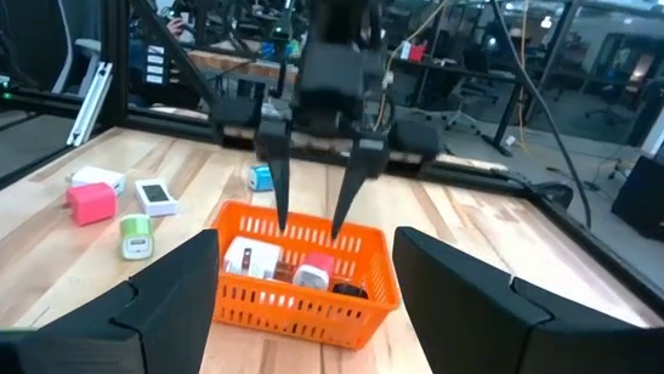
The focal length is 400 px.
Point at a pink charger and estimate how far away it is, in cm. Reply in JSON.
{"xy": [317, 268], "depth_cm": 33.7}
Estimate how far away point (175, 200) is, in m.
0.46
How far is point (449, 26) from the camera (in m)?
3.65
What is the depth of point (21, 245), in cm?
36.3
